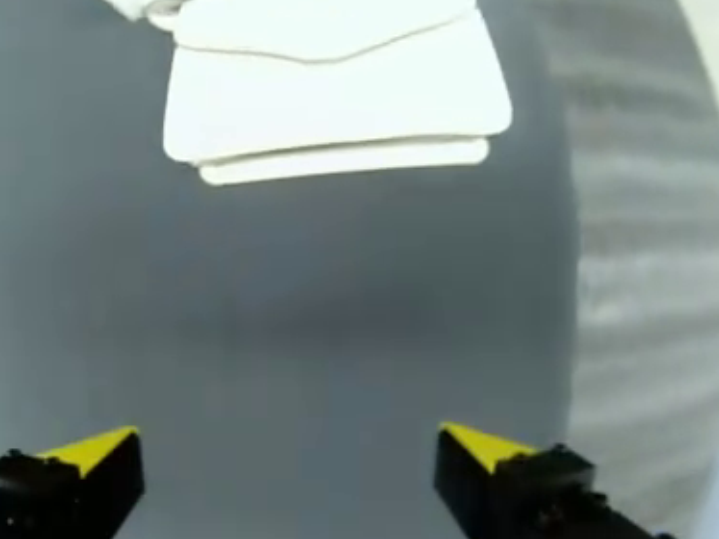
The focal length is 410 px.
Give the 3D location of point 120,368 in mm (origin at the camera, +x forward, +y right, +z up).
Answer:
(278, -188, -80)

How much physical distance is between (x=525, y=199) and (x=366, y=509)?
0.252 meters

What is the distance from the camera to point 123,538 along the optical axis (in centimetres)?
28.0

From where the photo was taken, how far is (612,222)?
26.5 cm

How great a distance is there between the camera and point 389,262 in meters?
0.271

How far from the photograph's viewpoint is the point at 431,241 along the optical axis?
0.886 ft

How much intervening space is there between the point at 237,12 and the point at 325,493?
13.31 inches

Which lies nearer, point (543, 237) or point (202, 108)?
point (202, 108)

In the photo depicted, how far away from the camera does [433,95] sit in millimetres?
206

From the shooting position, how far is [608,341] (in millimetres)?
266

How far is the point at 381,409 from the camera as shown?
10.70 inches

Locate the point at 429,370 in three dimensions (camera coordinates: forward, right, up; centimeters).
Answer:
(27.1, 4.9, -6.8)

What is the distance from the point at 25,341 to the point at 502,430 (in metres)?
0.416

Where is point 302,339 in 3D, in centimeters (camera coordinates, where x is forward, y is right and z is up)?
(27.3, -3.8, -4.8)

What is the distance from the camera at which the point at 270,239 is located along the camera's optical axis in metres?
0.273

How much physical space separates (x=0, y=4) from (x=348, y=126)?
1.671 feet

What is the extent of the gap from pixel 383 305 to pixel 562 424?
168 millimetres

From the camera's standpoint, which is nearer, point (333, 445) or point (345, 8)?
point (345, 8)

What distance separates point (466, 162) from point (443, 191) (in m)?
0.026

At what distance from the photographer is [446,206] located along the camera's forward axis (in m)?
0.270
